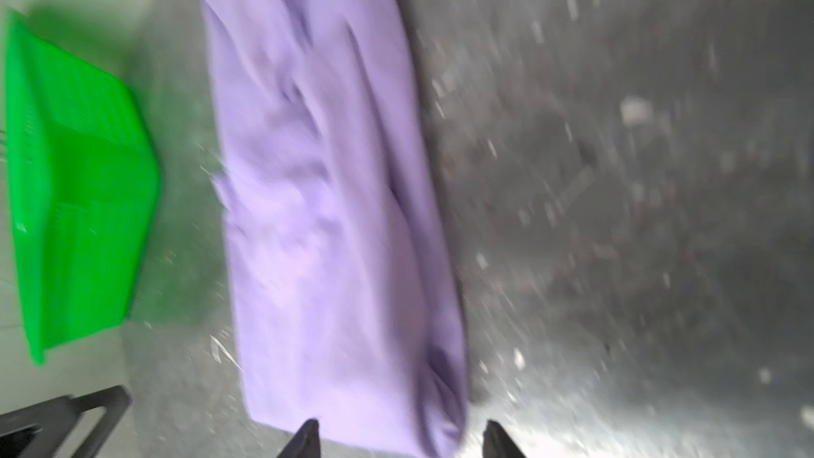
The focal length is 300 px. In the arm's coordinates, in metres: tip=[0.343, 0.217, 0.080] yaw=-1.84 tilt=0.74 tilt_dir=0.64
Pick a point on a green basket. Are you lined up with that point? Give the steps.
Green basket: pixel (81, 157)
Spot straight below the gripper: (478, 366)
Error right in the image ≈ -0.371 m
Error up in the image ≈ 0.139 m
Image right, in the arm's axes = (cos(yaw), sin(yaw)) = (cos(-1.84), sin(-1.84)) = (-0.266, -0.964)
Image up, in the arm's axes = (-sin(yaw), cos(yaw)) = (0.964, -0.266)
Move = error right × image right + error up × image up = -0.371 × (-0.266, -0.964) + 0.139 × (0.964, -0.266) = (0.233, 0.321) m
New position = tip + move = (0.343, 0.217) + (0.233, 0.321) = (0.576, 0.538) m
Distance to move = √(0.233² + 0.321²) = 0.397 m
Lined up (within 0.02 m)? 0.397 ≥ 0.02, so no
